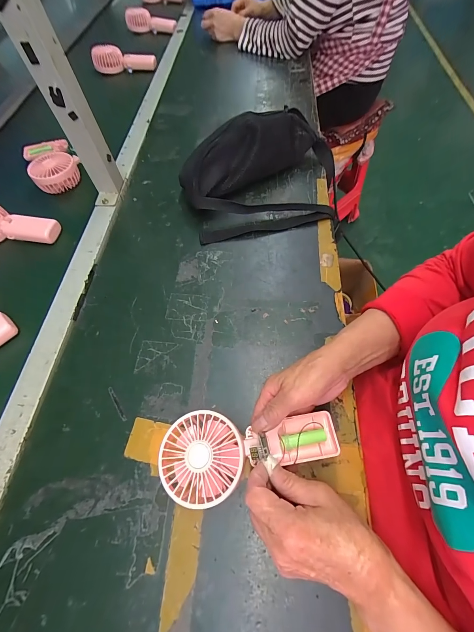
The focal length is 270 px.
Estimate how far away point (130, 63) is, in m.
0.786
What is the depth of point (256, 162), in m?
0.438
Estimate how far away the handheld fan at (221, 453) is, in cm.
29.0
